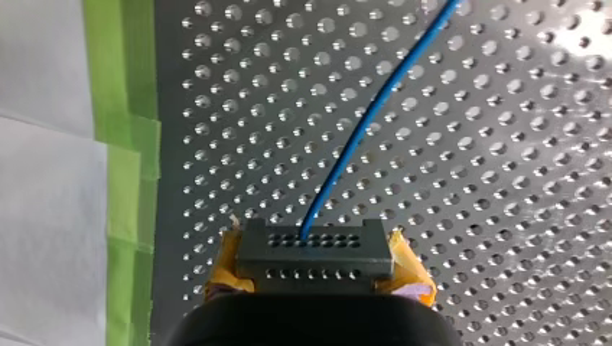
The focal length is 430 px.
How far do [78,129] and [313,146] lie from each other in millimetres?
178

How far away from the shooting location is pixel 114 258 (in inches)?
14.45

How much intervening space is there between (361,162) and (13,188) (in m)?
0.290

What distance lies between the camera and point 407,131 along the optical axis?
0.291 meters

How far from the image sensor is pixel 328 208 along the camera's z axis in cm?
31.8

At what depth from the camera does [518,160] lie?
0.931ft

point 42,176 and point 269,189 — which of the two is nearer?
point 269,189

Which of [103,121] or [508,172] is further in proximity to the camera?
[103,121]

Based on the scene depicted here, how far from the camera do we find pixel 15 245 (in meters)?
0.392

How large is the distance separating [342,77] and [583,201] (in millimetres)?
178

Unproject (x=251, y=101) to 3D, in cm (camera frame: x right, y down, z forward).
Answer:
(-3.8, -5.7, 29.7)

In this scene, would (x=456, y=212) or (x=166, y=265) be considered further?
(x=166, y=265)

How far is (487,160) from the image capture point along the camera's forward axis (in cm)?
28.7

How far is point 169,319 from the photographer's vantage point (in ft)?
1.255

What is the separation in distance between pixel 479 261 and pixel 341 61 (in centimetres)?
17.3

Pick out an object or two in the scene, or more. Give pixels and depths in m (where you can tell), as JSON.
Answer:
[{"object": "white covering", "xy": [42, 231], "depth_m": 0.376}, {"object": "perforated counter", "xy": [505, 216], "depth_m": 0.299}, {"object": "blue cable", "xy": [354, 144]}, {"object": "connector", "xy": [313, 250]}]

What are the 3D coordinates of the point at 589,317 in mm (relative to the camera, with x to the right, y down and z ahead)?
(205, 97, 317)

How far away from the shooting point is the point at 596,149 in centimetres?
27.4
